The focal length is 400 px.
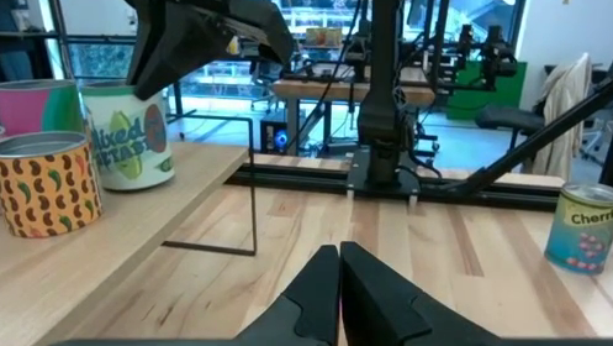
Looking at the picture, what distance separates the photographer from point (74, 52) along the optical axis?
4530 mm

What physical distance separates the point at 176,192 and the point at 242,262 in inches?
7.58

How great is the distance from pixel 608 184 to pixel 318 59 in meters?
2.209

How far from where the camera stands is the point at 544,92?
7.939 feet

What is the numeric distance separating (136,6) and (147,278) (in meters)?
0.299

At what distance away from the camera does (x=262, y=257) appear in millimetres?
513

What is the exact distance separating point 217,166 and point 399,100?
1.226ft

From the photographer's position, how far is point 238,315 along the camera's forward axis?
40.7 centimetres

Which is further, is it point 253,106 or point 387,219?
point 253,106

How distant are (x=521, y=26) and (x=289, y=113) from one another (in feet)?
9.229

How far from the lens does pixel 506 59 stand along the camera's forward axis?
5.772 ft

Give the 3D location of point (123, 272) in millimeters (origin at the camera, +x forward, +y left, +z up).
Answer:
(237, 111, -60)

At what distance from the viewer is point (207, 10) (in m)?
0.304

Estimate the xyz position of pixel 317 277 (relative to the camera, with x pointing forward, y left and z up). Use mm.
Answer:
(80, -2, -21)

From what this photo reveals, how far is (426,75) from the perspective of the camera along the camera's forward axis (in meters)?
2.403

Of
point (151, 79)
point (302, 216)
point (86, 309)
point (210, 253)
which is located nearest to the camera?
point (86, 309)

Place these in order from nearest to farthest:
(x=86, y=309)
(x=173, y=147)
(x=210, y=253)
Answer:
(x=86, y=309) < (x=173, y=147) < (x=210, y=253)

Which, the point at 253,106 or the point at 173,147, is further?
the point at 253,106

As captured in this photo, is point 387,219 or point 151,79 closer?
point 151,79

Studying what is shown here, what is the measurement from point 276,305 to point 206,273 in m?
0.437

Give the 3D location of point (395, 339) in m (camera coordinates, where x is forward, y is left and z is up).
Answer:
(0.060, -0.014, -0.025)

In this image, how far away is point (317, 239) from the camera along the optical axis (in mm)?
561

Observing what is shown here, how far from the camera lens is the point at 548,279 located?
479mm
